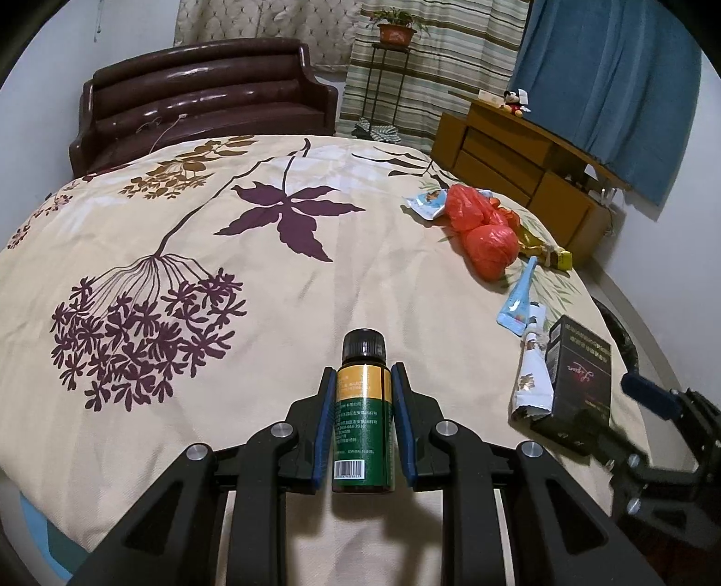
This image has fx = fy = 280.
Prompt: Say the depth of pixel (374,79). Use cm.
Response: 188 centimetres.

Prompt: How far is pixel (397,276) from me, looking through this camera (cm)?
Response: 20 centimetres.

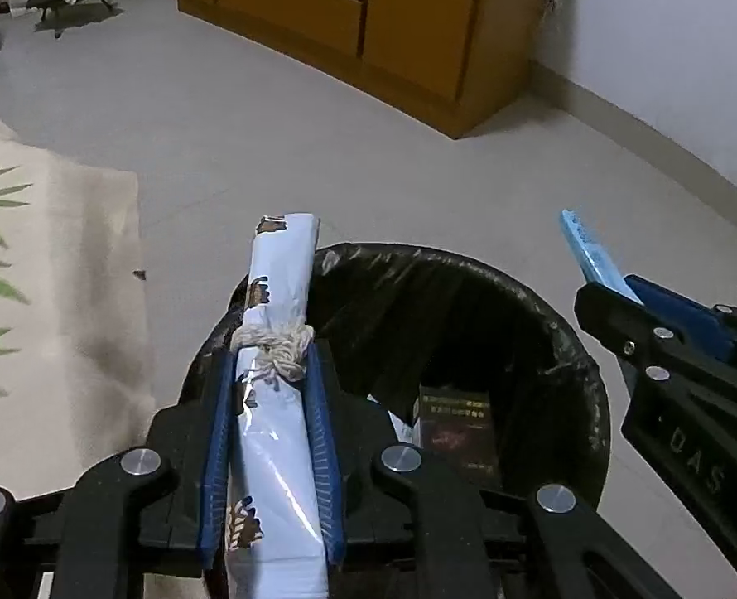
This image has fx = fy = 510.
Prompt: Say the depth of pixel (576,80). Use cm.
Response: 150 centimetres.

Prompt: How far is pixel (258,161) from me, looking through this camera (cm)?
Response: 118 centimetres.

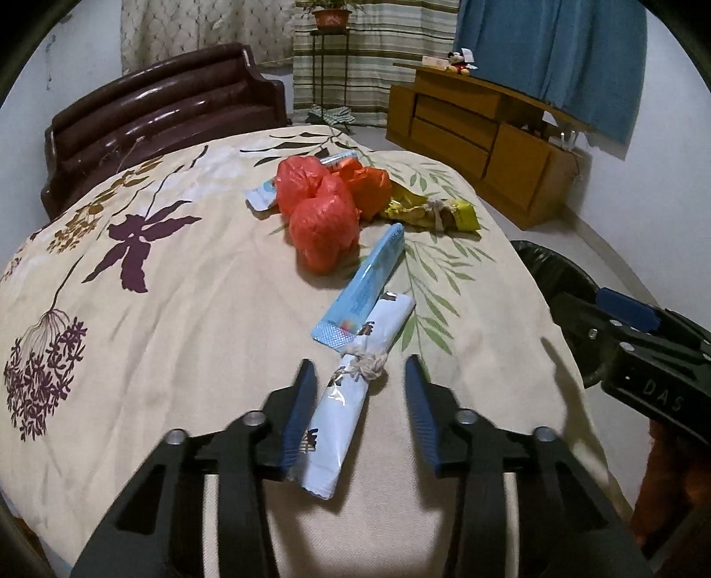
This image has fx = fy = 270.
Prompt: Say the depth of pixel (399,319). Use cm.
Response: 14 centimetres.

Prompt: How far is pixel (529,307) from me, looking through this camera (cm)?
Response: 16 centimetres.

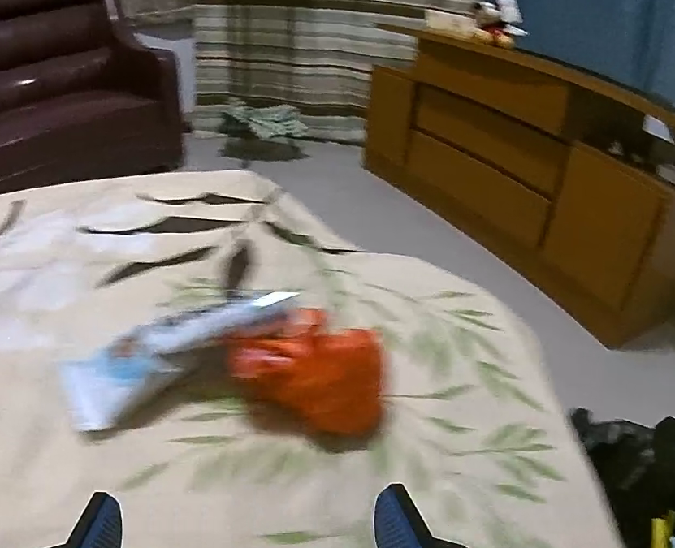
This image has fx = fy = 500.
Prompt: Say the depth of pixel (472,481). Use cm.
Response: 17 centimetres.

Prompt: How far is pixel (478,196) from me, looking through this camera (cm)?
Response: 167 centimetres.

